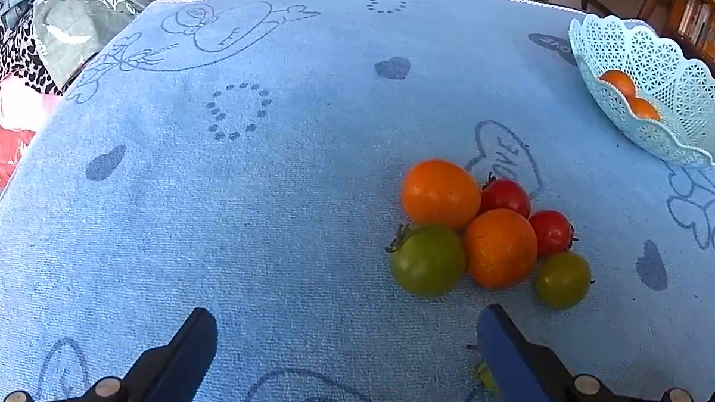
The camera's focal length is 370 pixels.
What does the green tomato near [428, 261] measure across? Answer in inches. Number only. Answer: 1.4
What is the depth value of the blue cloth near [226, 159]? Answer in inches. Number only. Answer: 8.9
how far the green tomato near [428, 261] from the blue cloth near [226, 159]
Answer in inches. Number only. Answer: 5.7
